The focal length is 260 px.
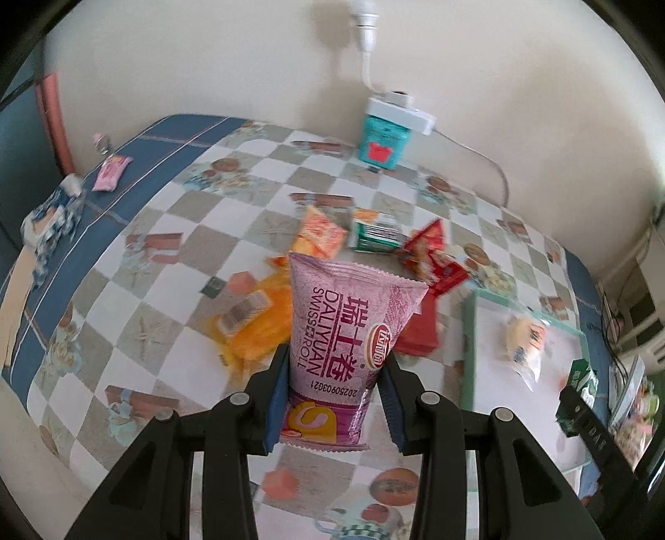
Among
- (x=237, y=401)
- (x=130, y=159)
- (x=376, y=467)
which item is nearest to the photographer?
(x=237, y=401)

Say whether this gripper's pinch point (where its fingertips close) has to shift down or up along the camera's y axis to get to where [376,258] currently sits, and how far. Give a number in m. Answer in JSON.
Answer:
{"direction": "up", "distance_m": 0.068}

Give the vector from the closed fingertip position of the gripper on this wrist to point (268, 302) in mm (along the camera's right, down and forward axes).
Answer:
(-51, -21, 73)

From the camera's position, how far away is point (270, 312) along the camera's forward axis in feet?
0.655

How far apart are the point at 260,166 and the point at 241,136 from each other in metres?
0.131

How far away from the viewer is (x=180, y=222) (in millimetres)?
291

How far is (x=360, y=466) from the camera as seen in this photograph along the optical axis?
0.184 meters

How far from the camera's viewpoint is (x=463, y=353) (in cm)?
26.1

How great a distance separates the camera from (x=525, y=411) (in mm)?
226

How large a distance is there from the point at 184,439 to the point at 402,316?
0.096 m

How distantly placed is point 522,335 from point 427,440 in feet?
0.862

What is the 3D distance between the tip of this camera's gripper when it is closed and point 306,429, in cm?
4.4

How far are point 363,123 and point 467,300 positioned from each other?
39.0cm

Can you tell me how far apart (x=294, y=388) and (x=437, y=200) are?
0.422m

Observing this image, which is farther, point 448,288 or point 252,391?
point 448,288

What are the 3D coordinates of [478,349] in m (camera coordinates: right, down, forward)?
(0.176, 0.077, 0.264)

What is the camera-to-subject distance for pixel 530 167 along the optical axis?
0.369m

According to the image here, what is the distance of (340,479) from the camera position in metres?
0.175

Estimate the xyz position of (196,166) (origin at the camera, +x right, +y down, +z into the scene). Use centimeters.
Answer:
(-23.2, -20.5, 36.0)

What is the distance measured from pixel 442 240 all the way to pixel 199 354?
0.282 meters

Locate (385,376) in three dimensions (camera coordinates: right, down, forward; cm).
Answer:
(2.2, 3.7, 9.8)

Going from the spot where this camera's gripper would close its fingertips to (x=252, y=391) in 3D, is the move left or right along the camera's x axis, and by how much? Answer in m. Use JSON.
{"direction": "left", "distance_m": 0.028}

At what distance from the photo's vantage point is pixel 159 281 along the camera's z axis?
0.242m

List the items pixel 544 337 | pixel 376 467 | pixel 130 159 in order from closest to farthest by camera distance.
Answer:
pixel 376 467
pixel 544 337
pixel 130 159

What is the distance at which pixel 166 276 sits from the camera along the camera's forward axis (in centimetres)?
24.7

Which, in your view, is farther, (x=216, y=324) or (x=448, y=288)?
(x=448, y=288)
